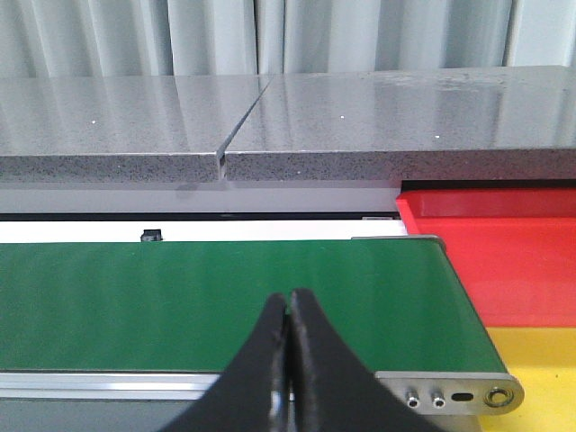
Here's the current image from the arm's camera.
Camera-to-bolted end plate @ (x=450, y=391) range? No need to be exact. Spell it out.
Twenty-five centimetres
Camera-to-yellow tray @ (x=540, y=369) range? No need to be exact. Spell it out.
Thirty-three centimetres
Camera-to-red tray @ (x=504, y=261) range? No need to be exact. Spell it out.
Forty-six centimetres
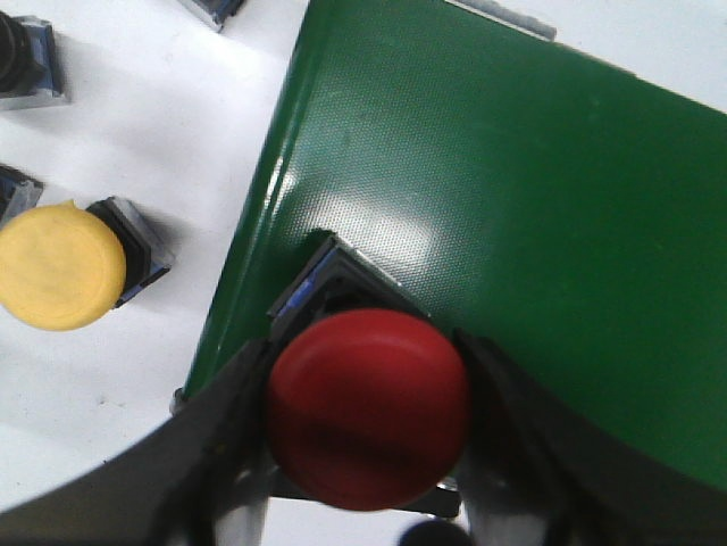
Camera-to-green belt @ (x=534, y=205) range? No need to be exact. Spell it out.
Nineteen centimetres
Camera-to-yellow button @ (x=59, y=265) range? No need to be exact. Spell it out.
Seventeen centimetres
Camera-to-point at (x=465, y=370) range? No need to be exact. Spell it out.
Eleven centimetres
